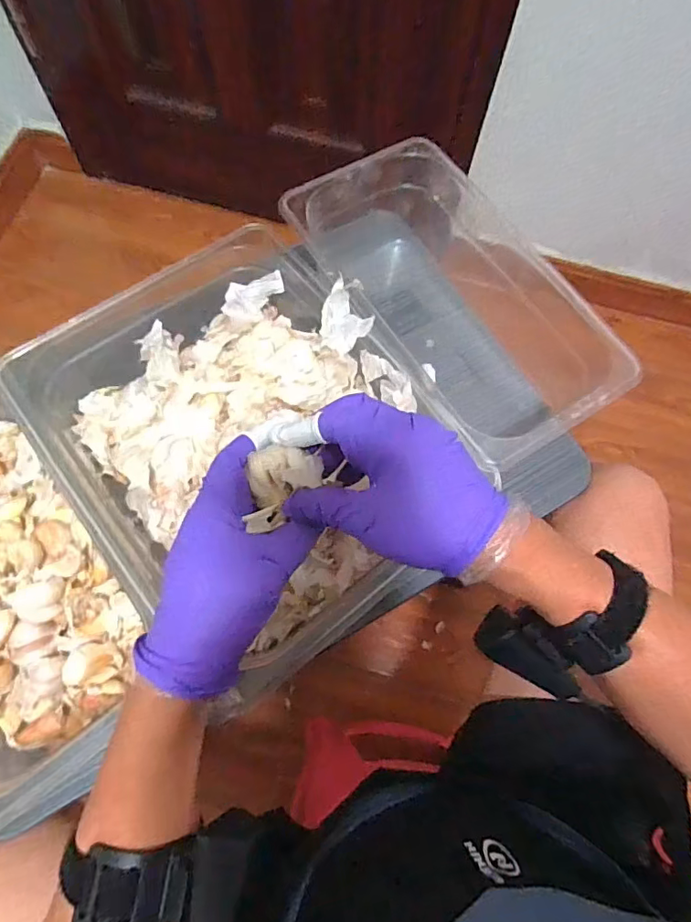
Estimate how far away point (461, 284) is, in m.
0.437
